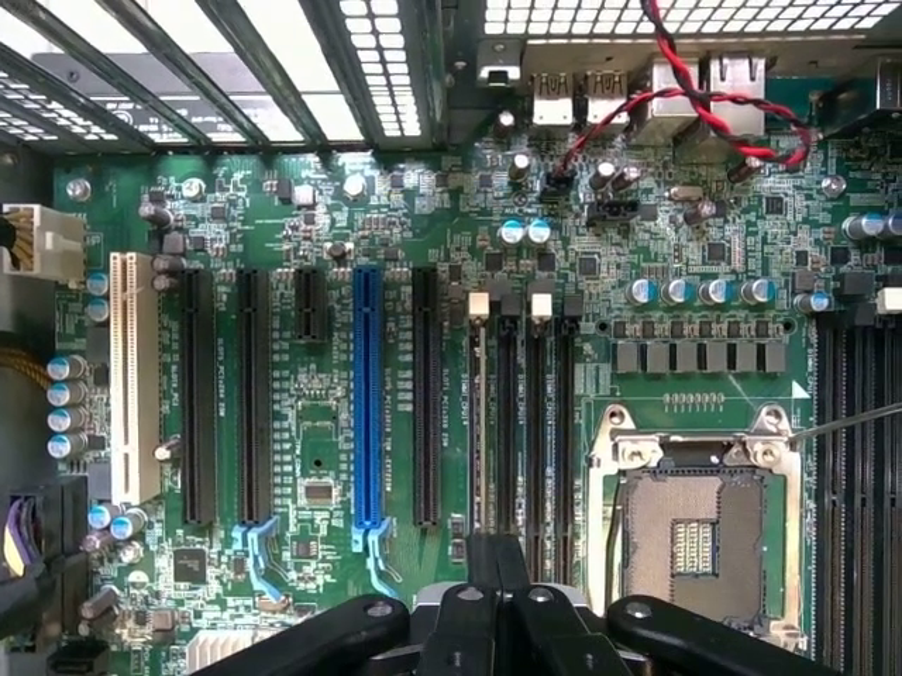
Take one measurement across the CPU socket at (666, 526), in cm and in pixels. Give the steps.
True span: about 7.7 cm
Endpoints: (587, 526), (799, 526)
Apparent span = 799 - 587 = 212 px
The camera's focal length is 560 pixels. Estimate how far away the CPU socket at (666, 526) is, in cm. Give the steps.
Distance from the camera = focal length * true span / apparent span = 560 * 7.7 / 212 = 20.3 cm
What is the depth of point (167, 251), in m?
0.197
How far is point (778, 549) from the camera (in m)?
0.198
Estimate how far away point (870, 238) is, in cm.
19.6
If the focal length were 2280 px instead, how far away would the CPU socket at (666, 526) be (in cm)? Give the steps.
Distance from the camera = focal length * true span / apparent span = 2280 * 7.7 / 212 = 82.8 cm
